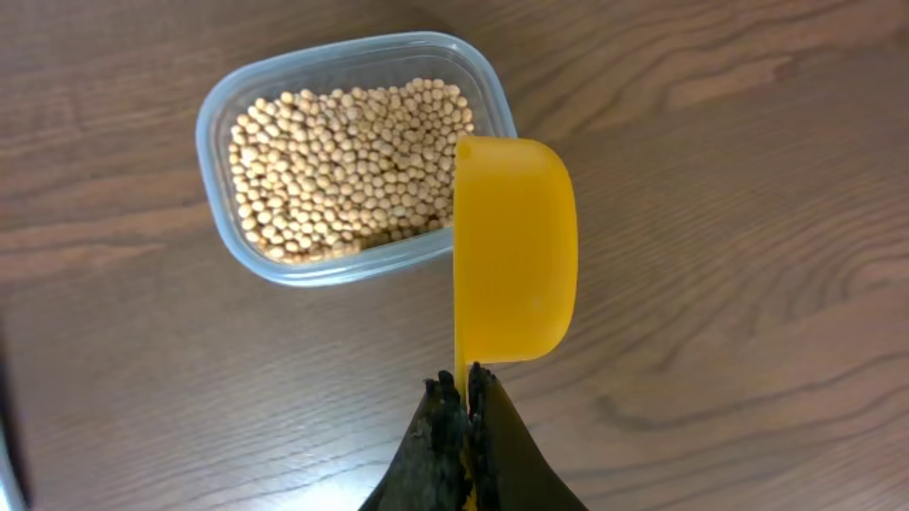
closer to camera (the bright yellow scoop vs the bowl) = bright yellow scoop
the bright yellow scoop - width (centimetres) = 2.8
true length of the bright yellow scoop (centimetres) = 5.3
